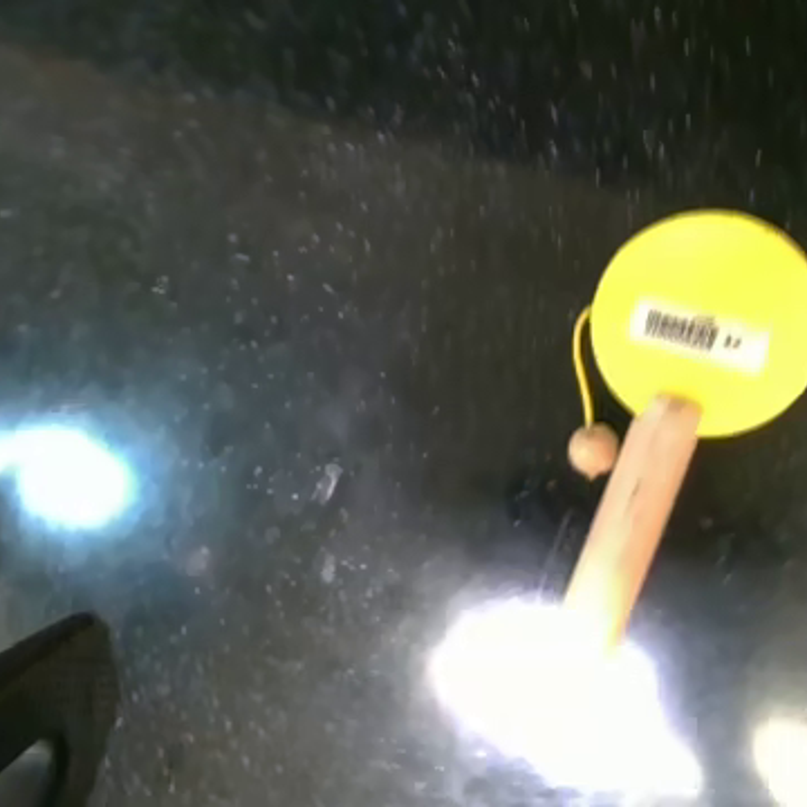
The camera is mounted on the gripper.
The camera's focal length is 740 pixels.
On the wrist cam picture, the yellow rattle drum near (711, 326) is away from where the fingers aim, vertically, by 0.6in up.
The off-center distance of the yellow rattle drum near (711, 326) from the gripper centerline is 2.2in right.
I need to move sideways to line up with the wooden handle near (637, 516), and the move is 1.6in right.
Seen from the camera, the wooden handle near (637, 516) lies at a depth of 6.1in.
